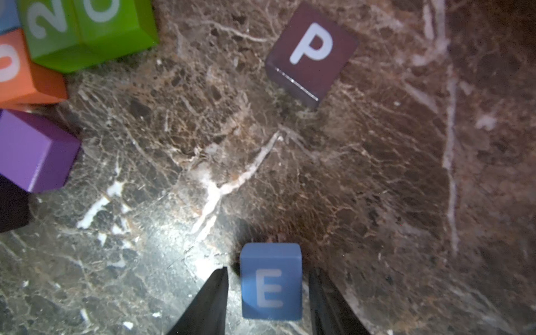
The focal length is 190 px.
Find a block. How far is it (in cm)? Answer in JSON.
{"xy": [270, 262], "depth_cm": 8.7}
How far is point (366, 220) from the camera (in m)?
0.10
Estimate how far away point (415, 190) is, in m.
0.10
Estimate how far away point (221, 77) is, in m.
0.10
